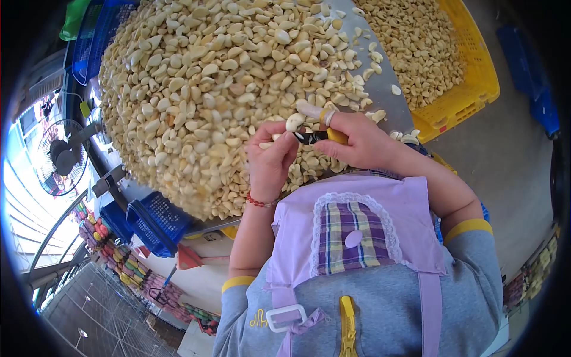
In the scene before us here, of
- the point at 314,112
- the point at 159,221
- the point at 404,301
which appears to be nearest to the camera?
the point at 404,301

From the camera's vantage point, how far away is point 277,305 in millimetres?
159

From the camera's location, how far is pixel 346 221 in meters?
0.191

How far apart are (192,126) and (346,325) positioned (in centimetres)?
38.2

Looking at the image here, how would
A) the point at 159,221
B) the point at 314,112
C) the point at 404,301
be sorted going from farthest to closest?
the point at 159,221 > the point at 314,112 > the point at 404,301

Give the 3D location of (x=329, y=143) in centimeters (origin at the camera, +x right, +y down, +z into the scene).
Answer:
(5.6, -4.8, 22.5)

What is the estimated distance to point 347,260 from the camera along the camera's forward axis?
145 mm

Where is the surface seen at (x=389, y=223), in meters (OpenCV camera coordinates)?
(0.113, 0.046, 0.174)

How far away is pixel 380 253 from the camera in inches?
5.56

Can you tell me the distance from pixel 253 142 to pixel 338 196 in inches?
5.80

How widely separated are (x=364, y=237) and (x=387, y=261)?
0.128 ft

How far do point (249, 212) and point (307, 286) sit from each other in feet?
0.574

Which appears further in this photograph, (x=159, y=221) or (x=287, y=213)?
(x=159, y=221)

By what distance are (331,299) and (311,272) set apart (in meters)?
0.047

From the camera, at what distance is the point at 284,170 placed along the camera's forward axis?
29.7 cm

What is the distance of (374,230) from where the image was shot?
0.167 metres

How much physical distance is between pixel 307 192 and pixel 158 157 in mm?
301

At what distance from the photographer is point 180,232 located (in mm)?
545

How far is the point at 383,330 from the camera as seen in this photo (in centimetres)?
11.1

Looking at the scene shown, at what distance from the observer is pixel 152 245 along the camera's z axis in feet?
2.119

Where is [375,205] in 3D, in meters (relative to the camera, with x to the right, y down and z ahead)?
(0.117, 0.032, 0.219)

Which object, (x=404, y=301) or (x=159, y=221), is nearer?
(x=404, y=301)
